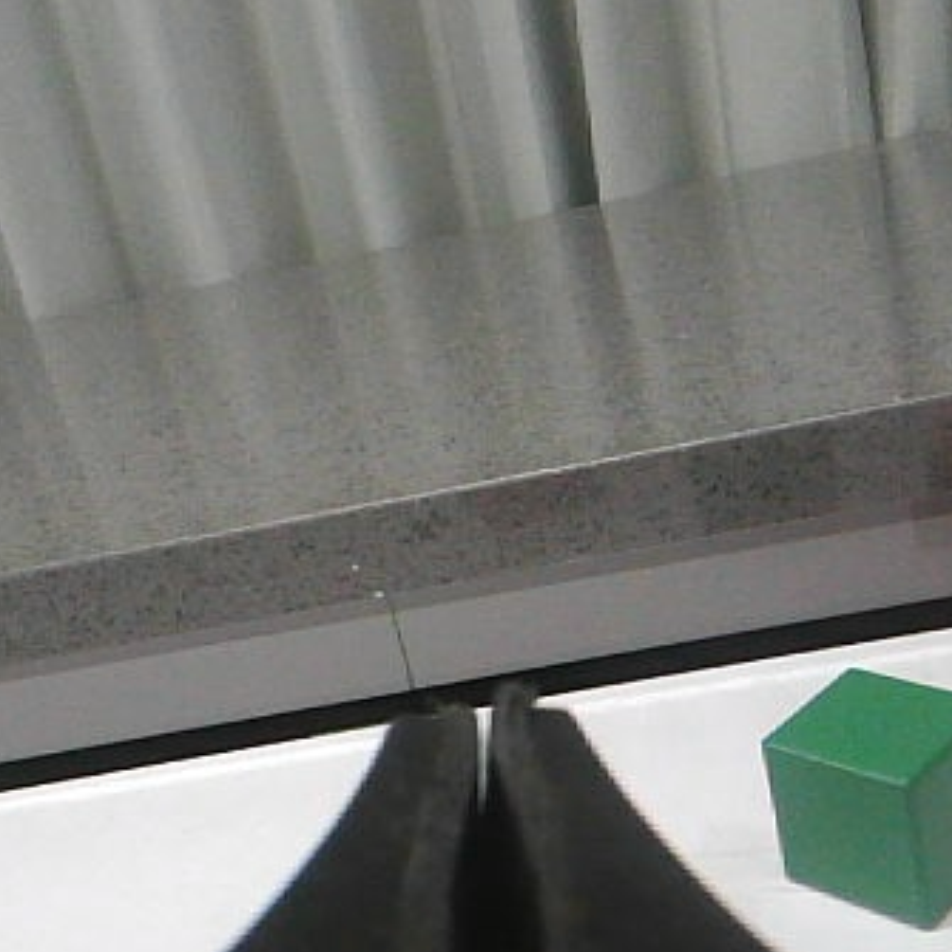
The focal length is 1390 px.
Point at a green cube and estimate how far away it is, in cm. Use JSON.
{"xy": [885, 771], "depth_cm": 38.8}
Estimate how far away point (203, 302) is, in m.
1.09
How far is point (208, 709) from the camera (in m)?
0.60
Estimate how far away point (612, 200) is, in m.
1.14
